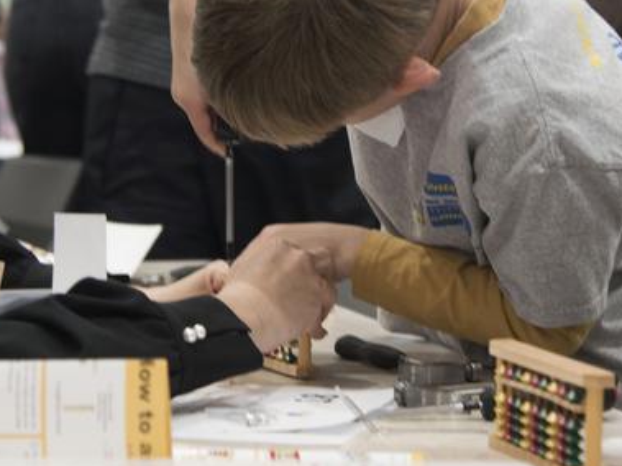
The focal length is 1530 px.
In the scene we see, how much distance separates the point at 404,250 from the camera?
158 cm

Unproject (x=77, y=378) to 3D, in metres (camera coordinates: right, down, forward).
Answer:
(-0.16, 0.10, 1.02)

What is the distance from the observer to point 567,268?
1.43m

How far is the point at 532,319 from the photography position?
1464 millimetres

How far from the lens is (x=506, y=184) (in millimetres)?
1416

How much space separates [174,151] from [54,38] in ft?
3.14

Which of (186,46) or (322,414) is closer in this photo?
(322,414)

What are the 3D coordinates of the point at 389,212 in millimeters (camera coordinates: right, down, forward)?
(87, -23, 1710)

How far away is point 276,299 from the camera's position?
4.95ft

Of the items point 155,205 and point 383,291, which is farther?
point 155,205

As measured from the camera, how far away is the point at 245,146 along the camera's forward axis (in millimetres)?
2224

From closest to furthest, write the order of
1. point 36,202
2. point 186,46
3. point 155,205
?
point 186,46, point 155,205, point 36,202

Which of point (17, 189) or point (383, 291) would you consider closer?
point (383, 291)

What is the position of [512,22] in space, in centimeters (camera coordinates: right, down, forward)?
(19, -20, 148)

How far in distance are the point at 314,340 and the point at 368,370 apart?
8 cm

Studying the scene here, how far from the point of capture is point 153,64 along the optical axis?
230 centimetres

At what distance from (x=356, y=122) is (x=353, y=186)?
31.4 inches

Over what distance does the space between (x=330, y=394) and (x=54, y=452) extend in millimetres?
484

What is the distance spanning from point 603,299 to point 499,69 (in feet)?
0.78

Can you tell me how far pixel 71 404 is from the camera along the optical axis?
3.33ft

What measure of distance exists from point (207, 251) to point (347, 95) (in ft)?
3.16

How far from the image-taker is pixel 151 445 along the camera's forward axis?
40.0 inches

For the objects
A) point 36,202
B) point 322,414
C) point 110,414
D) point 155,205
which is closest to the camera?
point 110,414
